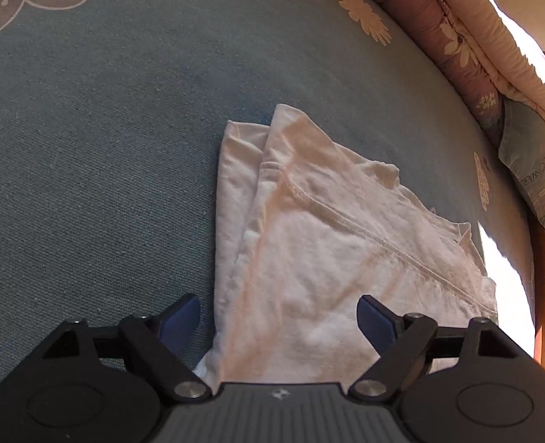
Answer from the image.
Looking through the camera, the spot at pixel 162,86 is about 17.6 cm away.
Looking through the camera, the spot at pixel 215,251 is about 17.1 cm away.
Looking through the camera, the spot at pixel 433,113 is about 43.6 cm away.
